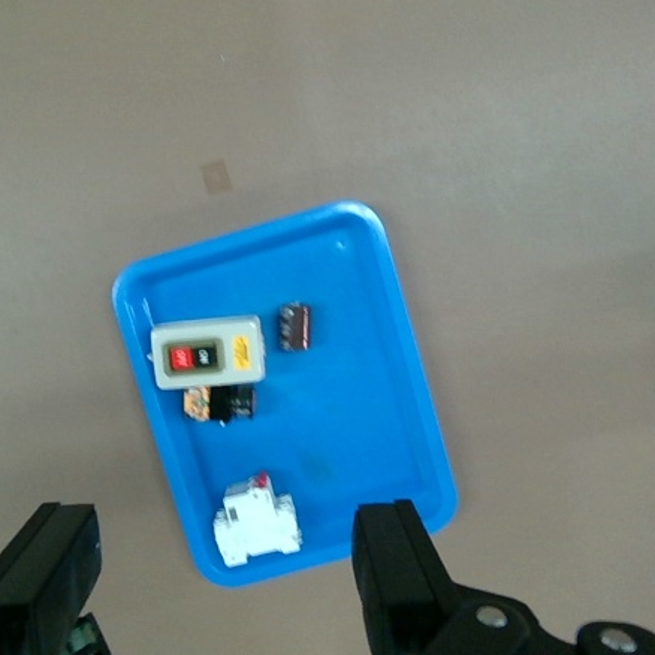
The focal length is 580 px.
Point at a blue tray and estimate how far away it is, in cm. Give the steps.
Pixel: (343, 431)
Edges: (238, 232), (334, 558)
Apparent span = √((334 − 238)² + (558 − 232)²) = 340 px
Real span ≈ 32.7 cm
Depth = focal length × real span / apparent span = 580 × 32.7 / 340 = 55.8 cm
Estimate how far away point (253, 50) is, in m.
0.548
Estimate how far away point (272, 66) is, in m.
0.549
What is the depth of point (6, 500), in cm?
59.4
